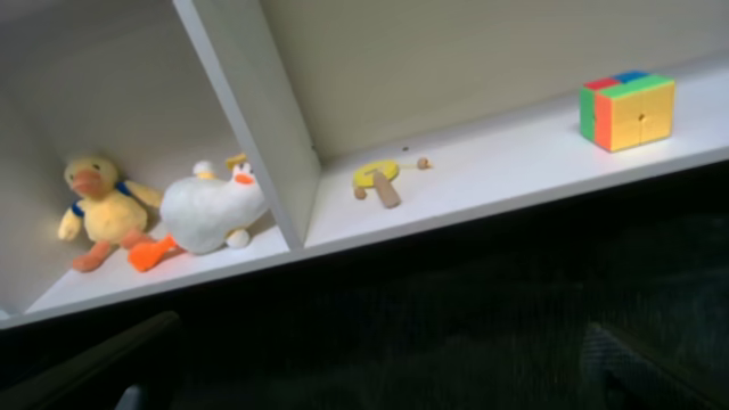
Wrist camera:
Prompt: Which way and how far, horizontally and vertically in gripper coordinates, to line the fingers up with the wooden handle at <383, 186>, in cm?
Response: 1.5 centimetres right, 8.4 centimetres down.

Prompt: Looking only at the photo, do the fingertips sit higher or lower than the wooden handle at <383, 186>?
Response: Lower.

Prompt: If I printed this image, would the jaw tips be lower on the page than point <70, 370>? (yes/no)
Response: No.

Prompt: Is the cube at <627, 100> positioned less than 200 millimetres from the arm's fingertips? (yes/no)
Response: No.

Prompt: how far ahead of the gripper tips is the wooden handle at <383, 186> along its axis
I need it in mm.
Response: About 268 millimetres.

